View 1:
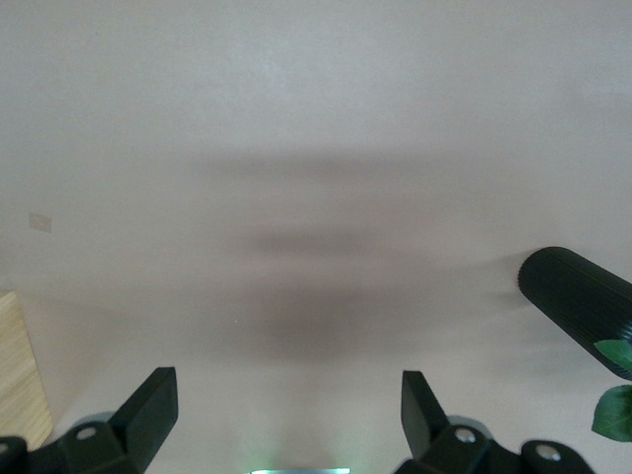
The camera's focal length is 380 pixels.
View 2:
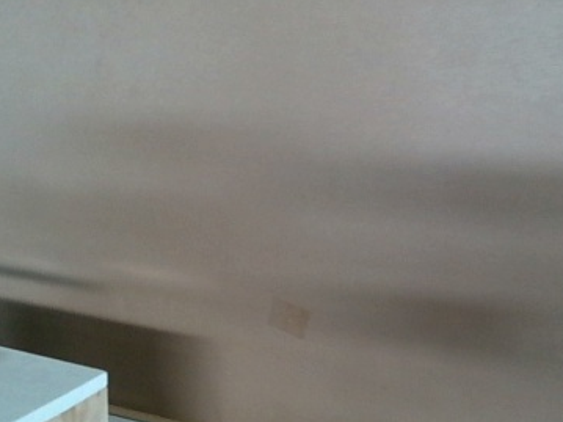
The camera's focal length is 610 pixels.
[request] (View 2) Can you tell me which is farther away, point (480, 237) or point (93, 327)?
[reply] point (93, 327)
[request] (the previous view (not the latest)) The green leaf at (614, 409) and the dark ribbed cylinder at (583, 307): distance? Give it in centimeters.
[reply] approximately 12.5 cm
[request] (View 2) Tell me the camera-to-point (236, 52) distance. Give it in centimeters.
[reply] approximately 41.5 cm
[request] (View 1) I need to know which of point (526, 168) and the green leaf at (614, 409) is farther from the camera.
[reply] point (526, 168)
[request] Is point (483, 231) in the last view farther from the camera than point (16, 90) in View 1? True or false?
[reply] false
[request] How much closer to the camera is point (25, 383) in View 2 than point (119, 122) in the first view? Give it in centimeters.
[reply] 14.1 cm
